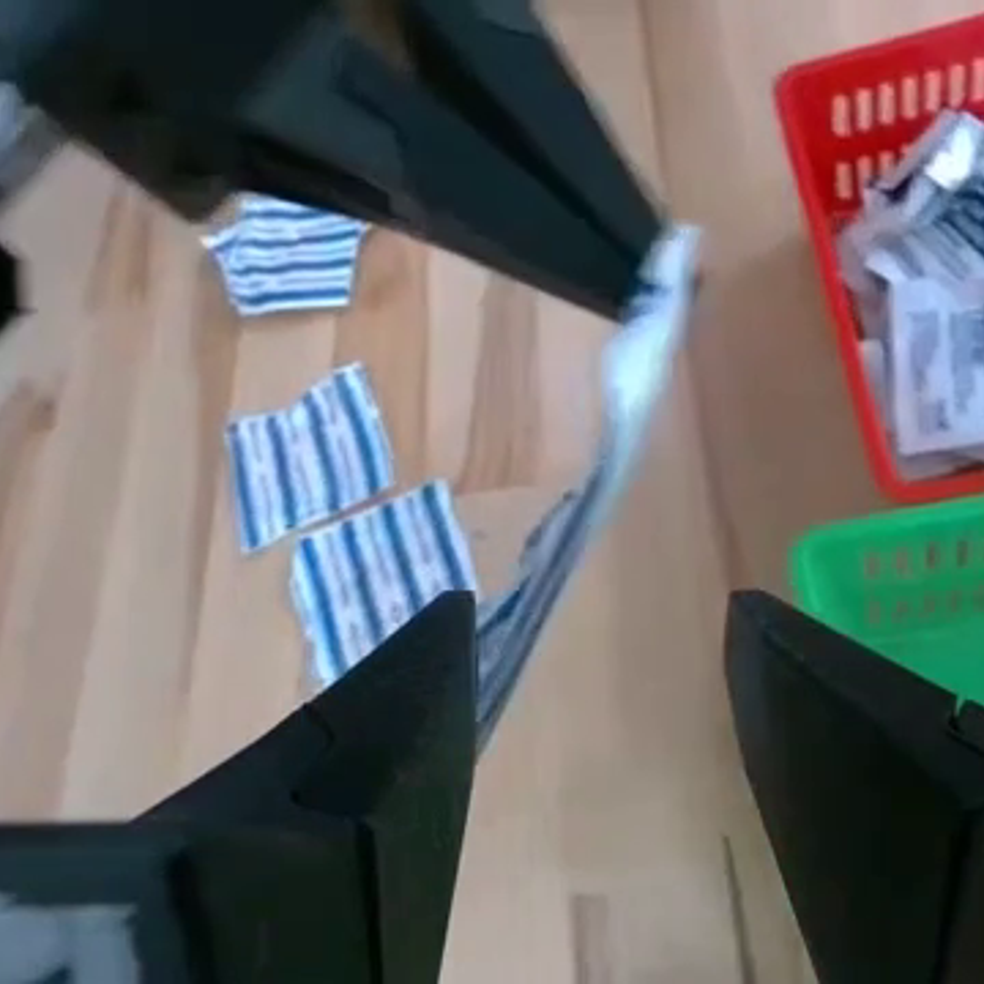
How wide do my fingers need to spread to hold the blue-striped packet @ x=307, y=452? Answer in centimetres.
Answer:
Roughly 6.3 centimeters
